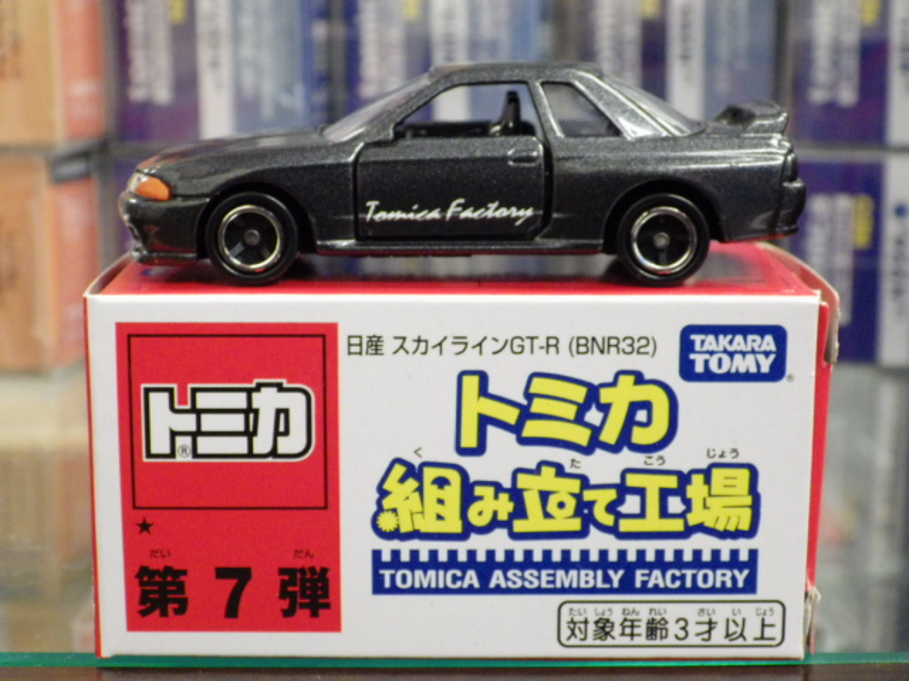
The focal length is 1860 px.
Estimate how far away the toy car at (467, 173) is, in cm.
21.6
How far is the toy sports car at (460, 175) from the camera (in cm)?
21.6
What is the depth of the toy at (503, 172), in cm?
21.6
